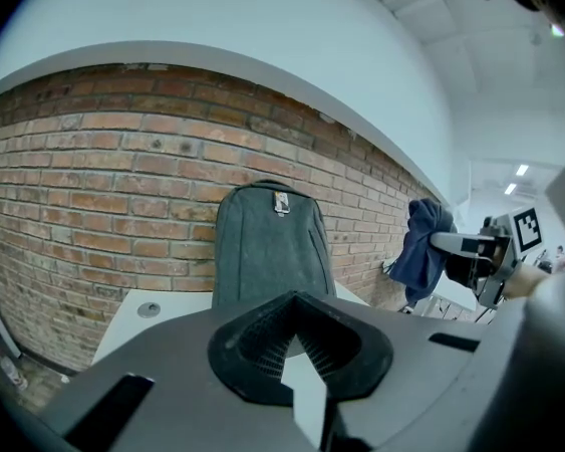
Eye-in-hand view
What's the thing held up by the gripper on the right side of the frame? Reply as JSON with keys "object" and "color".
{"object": "cloth", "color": "dark blue"}
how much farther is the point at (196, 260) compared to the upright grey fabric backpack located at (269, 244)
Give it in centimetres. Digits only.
10.8
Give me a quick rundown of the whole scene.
A wrist or gripper camera looks across a white table at a dark grey backpack standing in front of a brick wall. Over on the right, another gripper is holding a bunched piece of dark blue fabric. The room has white upper walls and ceiling lights, with a black-and-white square marker visible in the background.
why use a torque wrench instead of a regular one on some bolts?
It lets you tighten the bolt to a set torque so you don't over- or under-tighten it.
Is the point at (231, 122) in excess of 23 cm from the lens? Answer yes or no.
yes
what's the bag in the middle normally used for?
carrying belongings on your back
